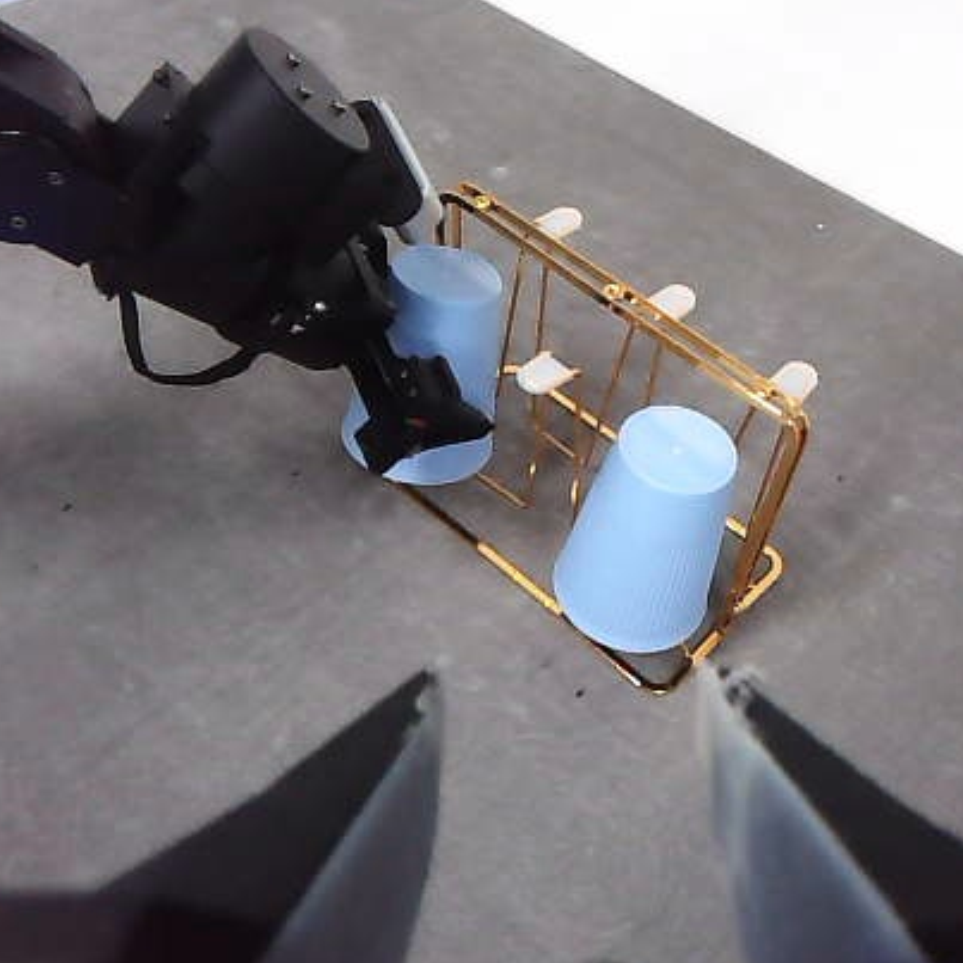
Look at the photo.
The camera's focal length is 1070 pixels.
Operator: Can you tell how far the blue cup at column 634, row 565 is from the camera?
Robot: 497 mm
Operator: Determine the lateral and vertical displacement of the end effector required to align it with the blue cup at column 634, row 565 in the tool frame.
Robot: 20 mm to the right / 140 mm down
